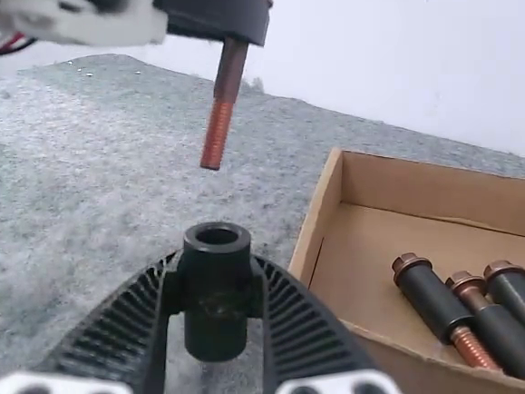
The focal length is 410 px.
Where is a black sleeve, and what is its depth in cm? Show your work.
Pixel: (215, 297)
Endpoints: (215, 221), (224, 361)
Size in pixels = √((224 − 215)² + (361 − 221)²) = 140 px
Real size ≈ 3.8 cm
Depth = focal length × real size ÷ size in pixels = 410 × 3.8 ÷ 140 = 11.1 cm
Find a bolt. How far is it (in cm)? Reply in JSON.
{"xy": [218, 119], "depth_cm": 15.9}
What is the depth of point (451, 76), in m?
0.410
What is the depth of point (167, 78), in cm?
60.4
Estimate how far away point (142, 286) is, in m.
0.102
